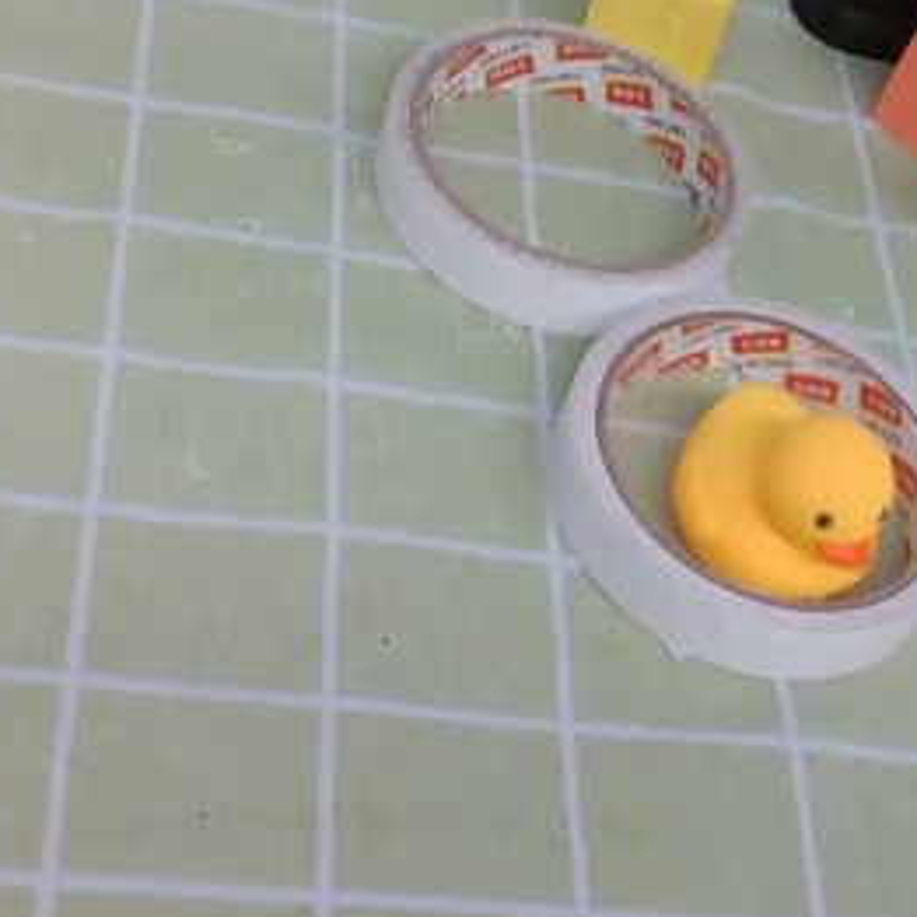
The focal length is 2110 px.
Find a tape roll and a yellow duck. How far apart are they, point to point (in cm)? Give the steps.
Tape roll: at (565, 295), depth ≈ 49.1 cm
Yellow duck: at (782, 488), depth ≈ 44.5 cm
Offset in the image plane ≈ 6.2 cm
Depth offset = 49.1 - 44.5 = 4.6 cm
Distance = √(offset in the image plane² + depth offset²) = √(6.2² + 4.6²) = 7.7 cm
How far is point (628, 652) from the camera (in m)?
0.44
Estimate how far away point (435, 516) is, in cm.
44.9
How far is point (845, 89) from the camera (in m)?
0.60
